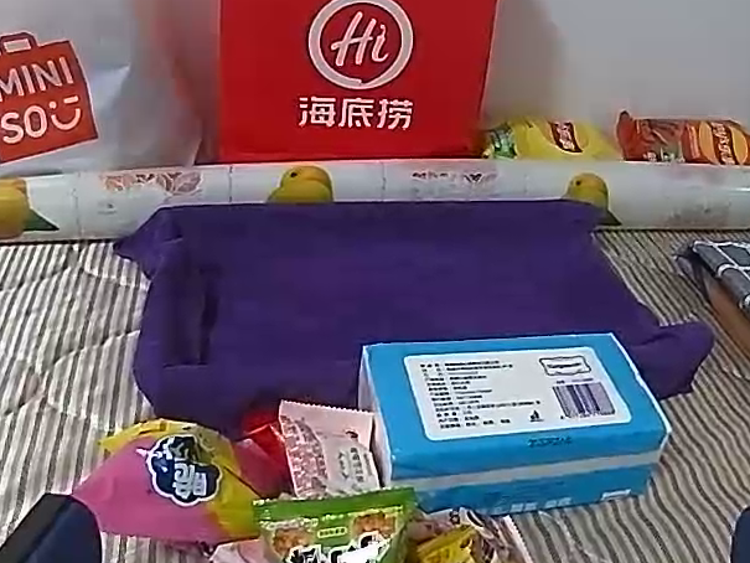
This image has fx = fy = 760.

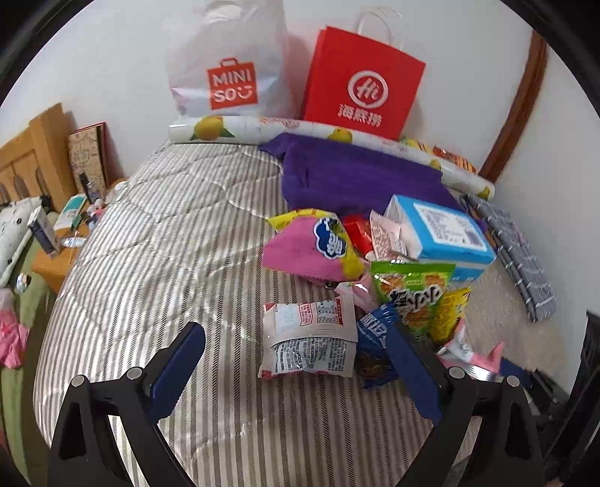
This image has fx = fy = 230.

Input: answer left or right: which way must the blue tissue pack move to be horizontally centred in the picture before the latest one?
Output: left
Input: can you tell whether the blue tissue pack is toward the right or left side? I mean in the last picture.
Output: right
